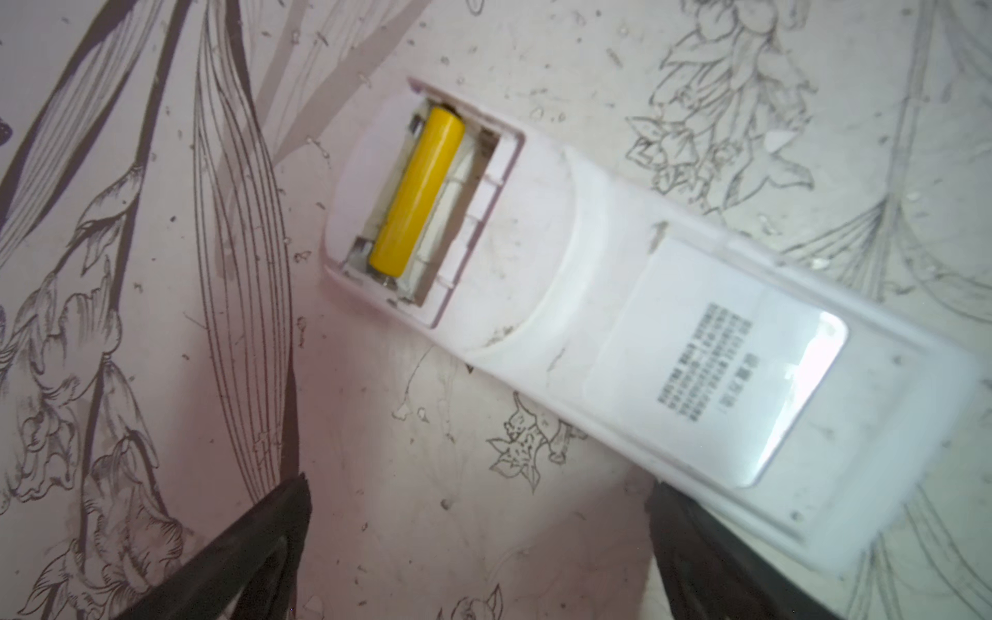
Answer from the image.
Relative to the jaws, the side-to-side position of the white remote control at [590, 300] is 0.028 meters to the right.
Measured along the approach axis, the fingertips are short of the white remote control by 0.013 meters.
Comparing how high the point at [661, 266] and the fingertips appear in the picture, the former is higher.
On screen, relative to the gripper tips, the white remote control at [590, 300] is higher.
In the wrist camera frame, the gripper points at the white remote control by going up.
